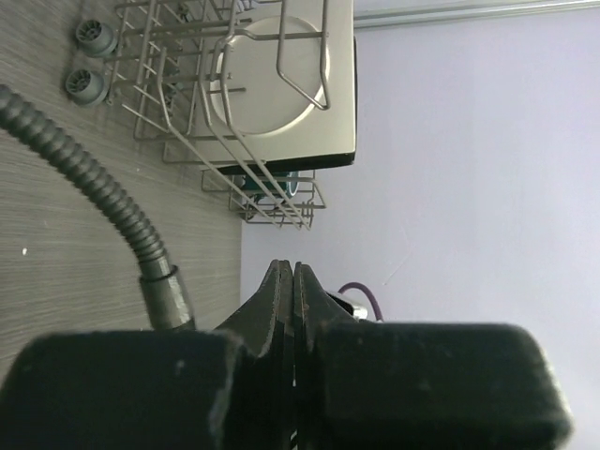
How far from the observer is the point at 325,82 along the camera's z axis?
310 millimetres

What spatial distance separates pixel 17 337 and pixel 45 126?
0.23 metres

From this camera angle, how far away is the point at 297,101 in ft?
1.40

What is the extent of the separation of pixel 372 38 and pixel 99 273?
2.427 feet

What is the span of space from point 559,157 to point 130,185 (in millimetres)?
790

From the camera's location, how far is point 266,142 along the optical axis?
432 mm

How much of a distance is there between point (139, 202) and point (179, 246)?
0.362ft

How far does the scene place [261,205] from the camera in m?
0.78

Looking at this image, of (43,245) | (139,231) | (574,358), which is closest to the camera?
(139,231)

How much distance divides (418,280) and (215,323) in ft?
1.37

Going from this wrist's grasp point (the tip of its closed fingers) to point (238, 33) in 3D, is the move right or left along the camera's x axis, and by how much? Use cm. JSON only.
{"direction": "left", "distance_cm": 5.0}

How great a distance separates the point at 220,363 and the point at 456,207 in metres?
0.80

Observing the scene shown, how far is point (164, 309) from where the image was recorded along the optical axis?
16.9 cm

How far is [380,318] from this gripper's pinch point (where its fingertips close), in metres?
0.67

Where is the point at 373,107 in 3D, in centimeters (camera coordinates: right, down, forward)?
(15.9, -26.2, 80.5)

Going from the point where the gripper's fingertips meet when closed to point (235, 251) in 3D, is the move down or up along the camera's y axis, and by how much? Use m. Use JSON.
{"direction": "down", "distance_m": 0.033}

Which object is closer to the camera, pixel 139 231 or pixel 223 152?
pixel 139 231

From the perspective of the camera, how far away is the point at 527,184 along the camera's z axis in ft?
2.44

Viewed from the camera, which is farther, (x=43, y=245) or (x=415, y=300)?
(x=415, y=300)

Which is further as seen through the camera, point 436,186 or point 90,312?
point 436,186

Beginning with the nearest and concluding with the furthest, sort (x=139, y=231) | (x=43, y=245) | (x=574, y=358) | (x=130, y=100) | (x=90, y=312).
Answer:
(x=139, y=231) < (x=43, y=245) < (x=90, y=312) < (x=130, y=100) < (x=574, y=358)

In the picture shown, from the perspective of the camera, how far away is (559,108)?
0.74 meters

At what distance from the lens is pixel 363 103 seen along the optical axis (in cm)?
80.9

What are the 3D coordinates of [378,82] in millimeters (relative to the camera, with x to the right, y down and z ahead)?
(170, -317, 807)

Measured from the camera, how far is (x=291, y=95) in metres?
0.43

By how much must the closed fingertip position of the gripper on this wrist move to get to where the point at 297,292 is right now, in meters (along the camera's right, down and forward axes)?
(0.002, 0.001, -0.040)

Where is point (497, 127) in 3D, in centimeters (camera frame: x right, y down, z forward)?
(40.9, -20.8, 76.0)
